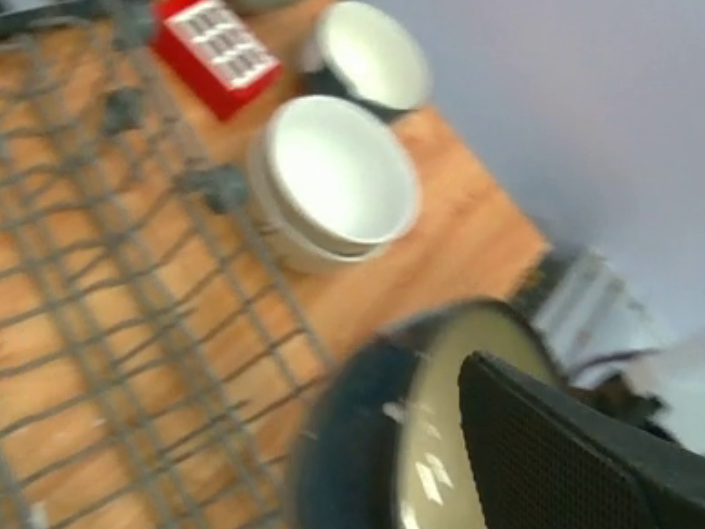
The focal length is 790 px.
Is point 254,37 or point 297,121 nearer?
point 297,121

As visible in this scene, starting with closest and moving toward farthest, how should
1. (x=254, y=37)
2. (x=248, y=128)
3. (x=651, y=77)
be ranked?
1. (x=248, y=128)
2. (x=254, y=37)
3. (x=651, y=77)

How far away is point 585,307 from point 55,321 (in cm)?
51.9

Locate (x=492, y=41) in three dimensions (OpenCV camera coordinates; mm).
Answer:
(131, -215, 787)

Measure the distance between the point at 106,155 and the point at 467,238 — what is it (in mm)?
339

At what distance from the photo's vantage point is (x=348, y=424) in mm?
223

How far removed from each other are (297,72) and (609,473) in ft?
2.058

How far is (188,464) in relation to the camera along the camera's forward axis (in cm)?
46.2

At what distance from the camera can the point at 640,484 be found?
89 millimetres

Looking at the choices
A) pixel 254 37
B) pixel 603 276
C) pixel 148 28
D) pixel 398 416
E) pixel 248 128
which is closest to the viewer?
pixel 398 416

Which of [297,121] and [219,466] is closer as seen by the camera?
[219,466]

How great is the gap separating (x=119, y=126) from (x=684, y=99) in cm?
49.3

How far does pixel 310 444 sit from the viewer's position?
0.751 feet

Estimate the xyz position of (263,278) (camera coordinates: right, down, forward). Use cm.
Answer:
(-6.5, 1.0, 56.1)

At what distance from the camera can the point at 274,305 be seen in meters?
0.558

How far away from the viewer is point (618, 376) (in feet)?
1.713

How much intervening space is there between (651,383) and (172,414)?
0.286 metres

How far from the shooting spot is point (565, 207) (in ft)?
2.734

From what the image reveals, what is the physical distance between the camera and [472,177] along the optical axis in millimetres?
774

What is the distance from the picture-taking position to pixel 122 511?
424 millimetres

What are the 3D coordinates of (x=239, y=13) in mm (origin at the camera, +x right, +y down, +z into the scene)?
(-98, -215, 667)

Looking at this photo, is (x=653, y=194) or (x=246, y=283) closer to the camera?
(x=246, y=283)

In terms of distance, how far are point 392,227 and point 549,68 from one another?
32.4cm
